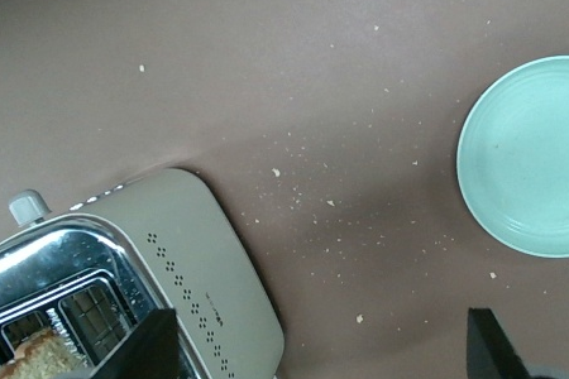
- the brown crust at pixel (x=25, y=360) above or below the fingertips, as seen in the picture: Below.
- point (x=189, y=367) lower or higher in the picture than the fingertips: Lower.
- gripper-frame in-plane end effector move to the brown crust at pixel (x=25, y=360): Left by 22.9cm / down by 11.9cm.
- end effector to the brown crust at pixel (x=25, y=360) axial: 17.7cm.
